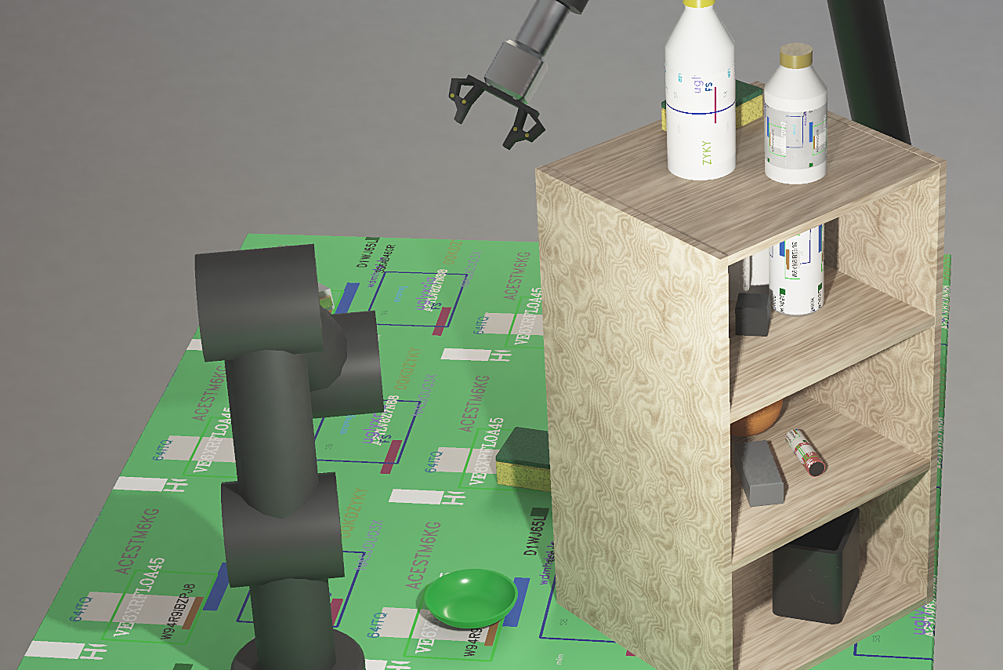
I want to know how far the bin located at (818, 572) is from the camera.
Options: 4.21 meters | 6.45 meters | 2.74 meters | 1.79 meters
2.74 meters
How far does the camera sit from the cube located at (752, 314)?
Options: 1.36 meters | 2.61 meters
2.61 meters
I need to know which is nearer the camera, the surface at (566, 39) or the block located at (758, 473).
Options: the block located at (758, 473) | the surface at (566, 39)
the block located at (758, 473)
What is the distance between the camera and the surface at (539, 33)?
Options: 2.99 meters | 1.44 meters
2.99 meters
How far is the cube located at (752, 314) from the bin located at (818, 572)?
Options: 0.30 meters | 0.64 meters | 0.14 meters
0.30 meters
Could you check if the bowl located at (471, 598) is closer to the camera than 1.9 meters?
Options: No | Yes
No
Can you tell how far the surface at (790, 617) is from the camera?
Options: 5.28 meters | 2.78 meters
2.78 meters
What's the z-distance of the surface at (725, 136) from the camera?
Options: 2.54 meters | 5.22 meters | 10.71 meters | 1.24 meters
2.54 meters
